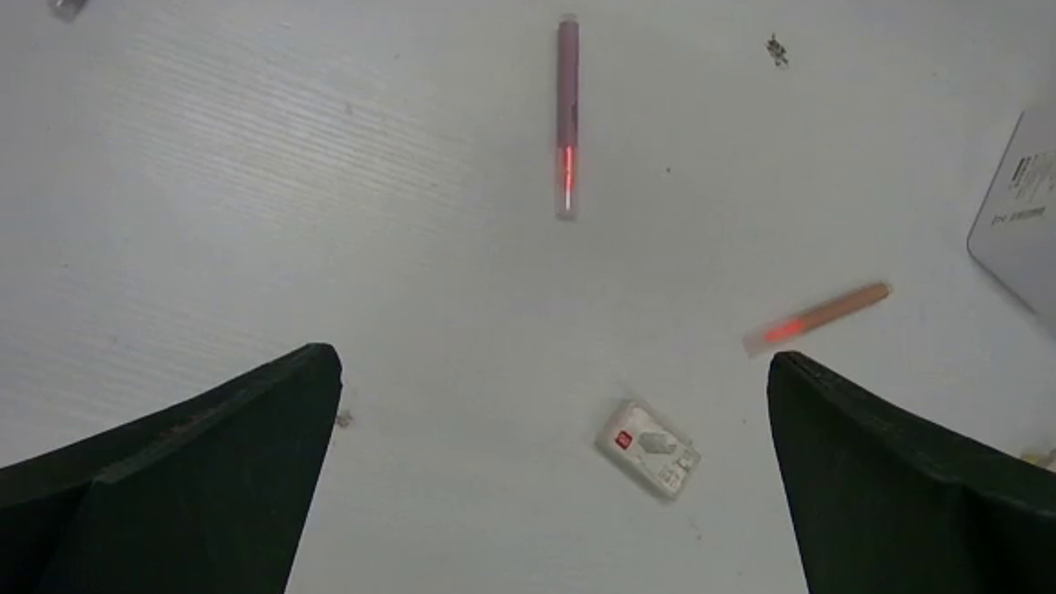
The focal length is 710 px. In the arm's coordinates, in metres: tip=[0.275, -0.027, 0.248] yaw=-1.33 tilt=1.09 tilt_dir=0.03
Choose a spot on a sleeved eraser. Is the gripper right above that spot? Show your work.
Sleeved eraser: pixel (649, 449)
Going straight down, the gripper lands at: (396, 384)
Offset right in the picture ≈ 0.136 m
Offset up in the picture ≈ -0.034 m
Picture right, in the arm's axes = (cos(yaw), sin(yaw)) = (cos(-1.33), sin(-1.33)) = (0.238, -0.971)
Picture up, in the arm's axes = (-sin(yaw), cos(yaw)) = (0.971, 0.238)
Move = offset right × picture right + offset up × picture up = 0.136 × (0.238, -0.971) + (-0.034) × (0.971, 0.238) = (-0.001, -0.140) m
Target = tip + move = (0.275, -0.027) + (-0.001, -0.140) = (0.274, -0.167) m
Length of the move = √((-0.001)² + (-0.140)²) = 0.140 m
Lined up (within 0.02 m)? 0.140 ≥ 0.02, so no
